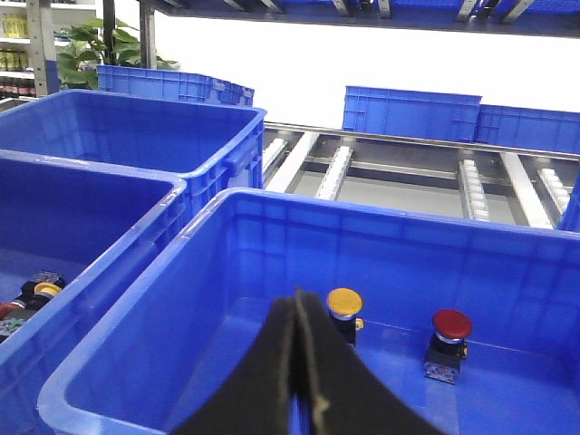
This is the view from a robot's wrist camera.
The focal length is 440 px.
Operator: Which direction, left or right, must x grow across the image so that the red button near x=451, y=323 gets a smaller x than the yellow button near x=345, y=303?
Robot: left
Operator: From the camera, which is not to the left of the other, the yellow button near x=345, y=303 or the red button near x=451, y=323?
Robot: the red button
